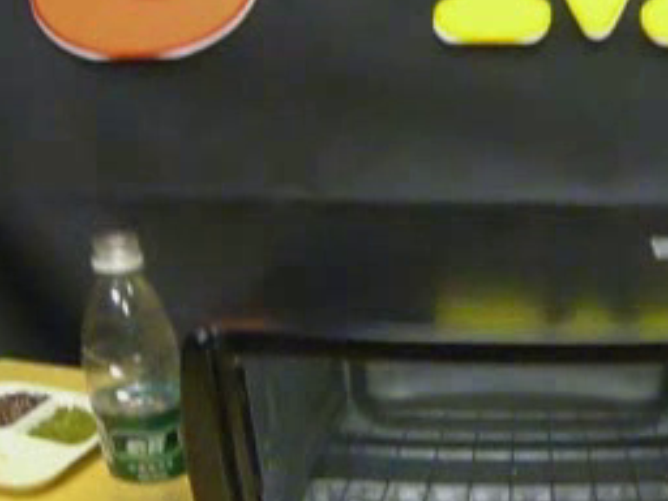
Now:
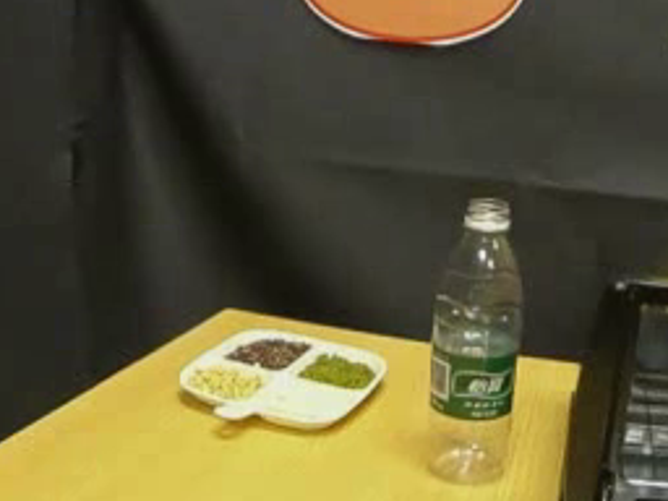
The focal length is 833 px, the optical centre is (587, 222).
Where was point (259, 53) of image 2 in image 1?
[1, 88]
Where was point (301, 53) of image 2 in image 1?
[41, 82]
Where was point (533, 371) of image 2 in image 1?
hidden
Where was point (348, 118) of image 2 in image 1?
[94, 146]
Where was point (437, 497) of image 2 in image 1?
out of view
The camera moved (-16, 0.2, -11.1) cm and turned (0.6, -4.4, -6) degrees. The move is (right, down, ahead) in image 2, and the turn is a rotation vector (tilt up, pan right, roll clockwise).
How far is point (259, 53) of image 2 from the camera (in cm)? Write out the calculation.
In image 1: (1, 88)
Lens distortion: too large to triangulate
Depth by eye ≈ 84.0 cm
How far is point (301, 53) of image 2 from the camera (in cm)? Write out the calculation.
In image 1: (41, 82)
Lens distortion: too large to triangulate
Depth by eye ≈ 84.5 cm
